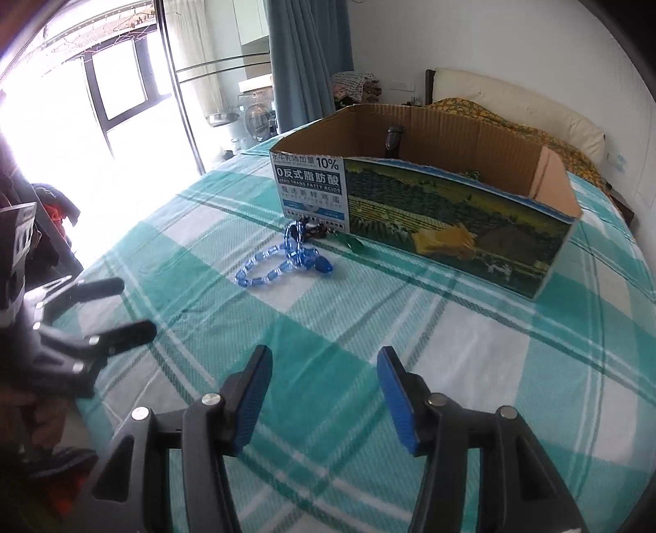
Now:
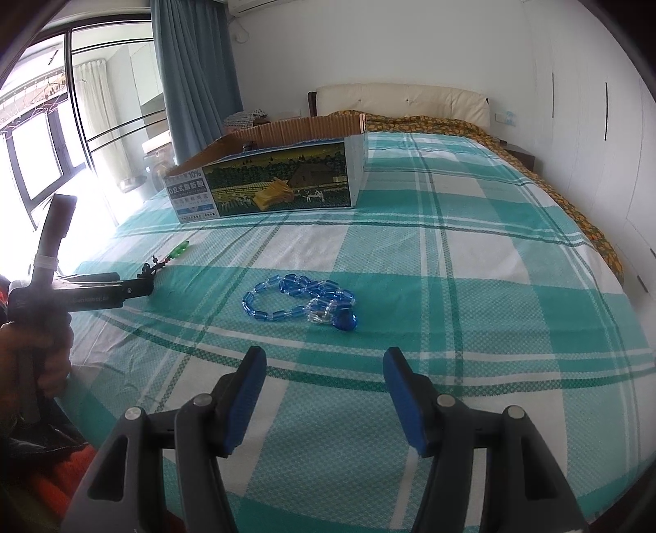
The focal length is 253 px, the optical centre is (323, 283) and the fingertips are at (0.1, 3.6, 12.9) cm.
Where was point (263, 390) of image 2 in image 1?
out of view
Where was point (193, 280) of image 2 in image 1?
[310, 366]
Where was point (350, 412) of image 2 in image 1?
out of view
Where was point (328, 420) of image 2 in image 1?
out of view
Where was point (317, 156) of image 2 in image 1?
[534, 226]
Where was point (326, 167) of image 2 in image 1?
[536, 244]
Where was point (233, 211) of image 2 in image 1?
[372, 235]
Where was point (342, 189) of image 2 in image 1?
[536, 278]
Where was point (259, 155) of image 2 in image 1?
[453, 183]
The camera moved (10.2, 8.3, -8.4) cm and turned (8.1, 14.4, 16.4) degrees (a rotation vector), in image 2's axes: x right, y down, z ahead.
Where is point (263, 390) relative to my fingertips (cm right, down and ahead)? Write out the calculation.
Match in image 1: out of view, so can't triangulate
Depth by eye ≈ 13.6 cm
Right of the camera ≈ -3.5 cm
Down from the camera ≈ 6.3 cm
From the fingertips = (right, down, depth) - fingertips = (-3.5, 6.3, 13.6) - (0.1, 3.6, 12.9) = (-3.6, 2.7, 0.7) cm
If I closed now, would that point be between the fingertips? no
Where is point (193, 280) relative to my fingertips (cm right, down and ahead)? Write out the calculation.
Match in image 1: (310, 366)
Lens distortion: small
Without the rotation = (310, 366) rotated by (-8.1, -14.4, -16.4) degrees = (274, 421)
Shift in y = 421 - 280 = 141 px
Pixels from centre = 421 - 283 = 138 px
Depth = (focal length * move down - pixels from centre * move ahead) / shift = (253 * 8.3 - 138 * (-8.4)) / 141 = (2099.9 - (-1159.2)) / 141 = 3259.1 / 141 = 23.1 cm
Right of the camera ≈ -13.1 cm
Down from the camera ≈ -0.3 cm
From the fingertips = (right, down, depth) - fingertips = (-13.1, -0.3, 23.1) - (0.1, 3.6, 12.9) = (-13.2, -3.9, 10.2) cm
If I closed now, would that point be between the fingertips? no
